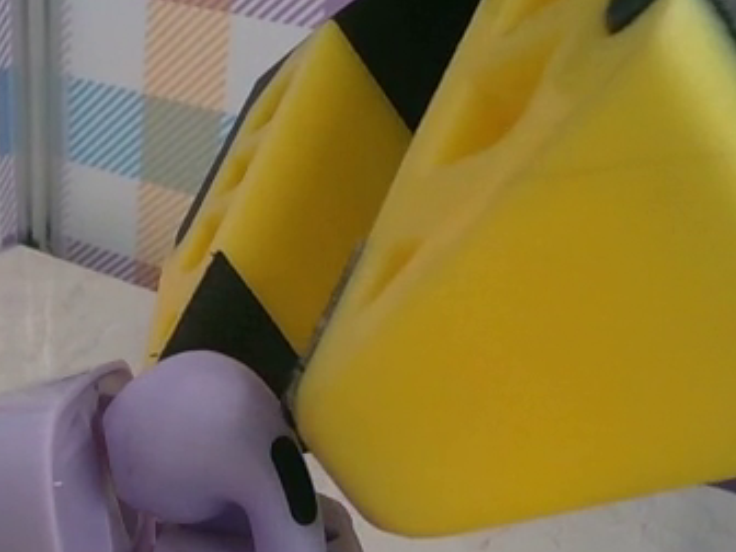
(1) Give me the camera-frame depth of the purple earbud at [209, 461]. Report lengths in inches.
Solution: 2.7 in
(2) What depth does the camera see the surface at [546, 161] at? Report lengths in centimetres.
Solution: 5.5 cm
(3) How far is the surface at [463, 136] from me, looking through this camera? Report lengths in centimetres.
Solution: 6.9 cm
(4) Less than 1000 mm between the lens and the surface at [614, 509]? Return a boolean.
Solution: true
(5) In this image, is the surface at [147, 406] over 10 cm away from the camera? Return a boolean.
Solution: false
